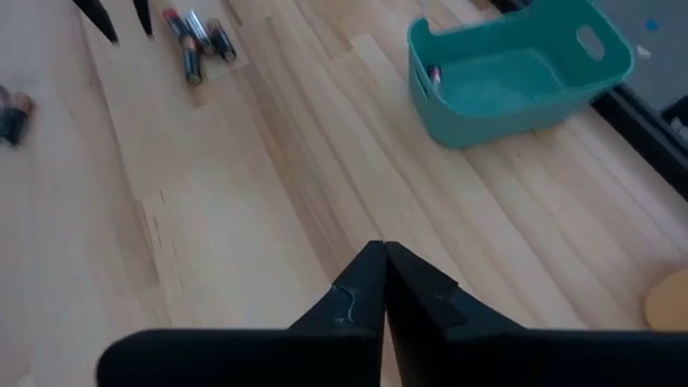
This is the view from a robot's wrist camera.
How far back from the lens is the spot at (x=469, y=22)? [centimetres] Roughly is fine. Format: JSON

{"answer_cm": 35}

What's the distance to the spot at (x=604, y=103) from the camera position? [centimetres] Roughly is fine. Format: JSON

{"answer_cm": 30}

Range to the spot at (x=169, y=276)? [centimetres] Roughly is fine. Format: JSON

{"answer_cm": 25}

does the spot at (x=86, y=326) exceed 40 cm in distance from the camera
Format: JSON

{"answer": false}

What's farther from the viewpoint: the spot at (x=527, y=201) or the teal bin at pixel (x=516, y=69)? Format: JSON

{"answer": "teal bin at pixel (x=516, y=69)"}

